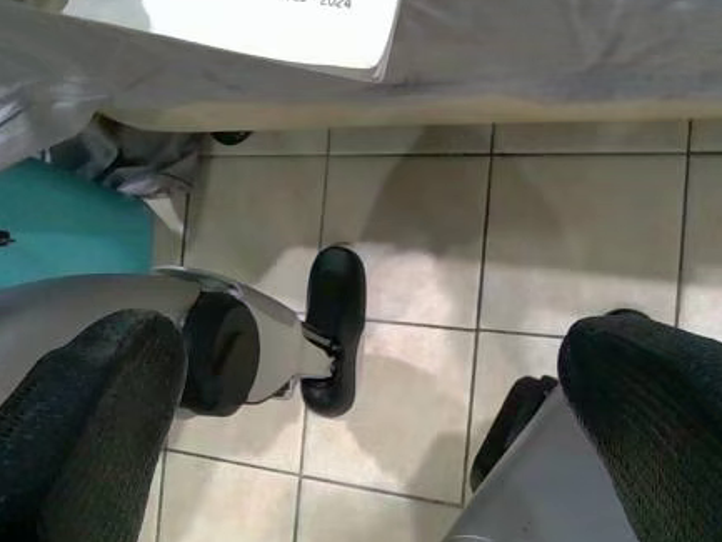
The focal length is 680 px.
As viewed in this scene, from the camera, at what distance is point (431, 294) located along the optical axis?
710 millimetres

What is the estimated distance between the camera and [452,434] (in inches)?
27.34

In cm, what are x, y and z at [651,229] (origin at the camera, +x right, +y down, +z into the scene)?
(26.9, -3.8, 64.4)

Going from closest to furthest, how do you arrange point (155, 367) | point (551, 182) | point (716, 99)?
point (155, 367) → point (716, 99) → point (551, 182)

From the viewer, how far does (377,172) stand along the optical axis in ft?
2.399

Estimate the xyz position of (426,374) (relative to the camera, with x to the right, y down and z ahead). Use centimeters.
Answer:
(6.7, 10.8, 70.8)

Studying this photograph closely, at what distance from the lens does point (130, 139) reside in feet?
2.460

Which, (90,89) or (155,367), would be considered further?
(90,89)

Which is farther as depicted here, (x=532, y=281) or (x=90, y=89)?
(x=532, y=281)

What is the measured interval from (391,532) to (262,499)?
15.3 cm

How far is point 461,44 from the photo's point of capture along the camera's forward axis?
36.3 cm

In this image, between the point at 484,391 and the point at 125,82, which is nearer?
the point at 125,82

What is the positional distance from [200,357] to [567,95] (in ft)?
0.882

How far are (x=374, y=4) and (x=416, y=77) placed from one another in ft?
0.424

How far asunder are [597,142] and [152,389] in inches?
25.26

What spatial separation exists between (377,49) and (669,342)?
23.4 cm

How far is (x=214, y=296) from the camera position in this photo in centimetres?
40.7

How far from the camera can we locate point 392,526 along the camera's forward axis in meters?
0.711

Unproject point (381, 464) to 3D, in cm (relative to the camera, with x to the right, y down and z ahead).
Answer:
(2.1, 20.6, 71.9)

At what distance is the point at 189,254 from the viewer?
80.1 centimetres

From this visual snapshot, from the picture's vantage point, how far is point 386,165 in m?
0.729

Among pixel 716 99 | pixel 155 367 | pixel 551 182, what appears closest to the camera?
pixel 155 367

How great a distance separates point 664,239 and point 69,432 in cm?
65.3
